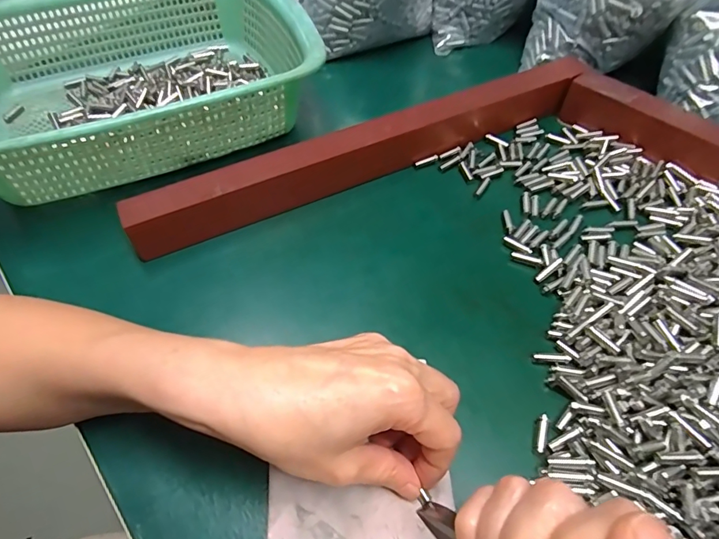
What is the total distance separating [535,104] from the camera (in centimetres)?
39.3

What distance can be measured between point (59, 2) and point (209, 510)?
0.451 metres

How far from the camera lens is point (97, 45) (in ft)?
1.388

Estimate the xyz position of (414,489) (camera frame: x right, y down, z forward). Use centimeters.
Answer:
(2.6, 10.7, 21.3)

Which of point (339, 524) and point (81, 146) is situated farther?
point (81, 146)

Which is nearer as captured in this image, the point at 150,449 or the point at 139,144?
the point at 150,449

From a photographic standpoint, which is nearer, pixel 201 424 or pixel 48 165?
pixel 201 424

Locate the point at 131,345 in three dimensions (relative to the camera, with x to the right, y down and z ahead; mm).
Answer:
(-105, 35, 195)

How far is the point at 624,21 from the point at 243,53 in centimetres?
35.0

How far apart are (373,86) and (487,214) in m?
0.240

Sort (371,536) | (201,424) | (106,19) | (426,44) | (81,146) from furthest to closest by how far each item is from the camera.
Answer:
(426,44), (106,19), (81,146), (371,536), (201,424)

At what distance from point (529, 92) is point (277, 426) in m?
0.341

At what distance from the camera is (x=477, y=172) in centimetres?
36.4

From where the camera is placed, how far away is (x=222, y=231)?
12.79 inches

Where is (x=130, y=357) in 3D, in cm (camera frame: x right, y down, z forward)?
(-10.3, 3.9, 19.0)

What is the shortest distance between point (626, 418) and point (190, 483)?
23.0 cm

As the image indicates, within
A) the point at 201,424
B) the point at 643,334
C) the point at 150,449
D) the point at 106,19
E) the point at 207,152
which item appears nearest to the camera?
the point at 201,424

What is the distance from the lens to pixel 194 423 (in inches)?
7.01

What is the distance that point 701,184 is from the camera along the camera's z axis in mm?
343

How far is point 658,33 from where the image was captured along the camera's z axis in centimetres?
39.3

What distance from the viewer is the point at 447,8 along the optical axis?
471 millimetres

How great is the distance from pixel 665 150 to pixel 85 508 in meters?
0.616

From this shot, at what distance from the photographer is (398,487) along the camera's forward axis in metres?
0.211
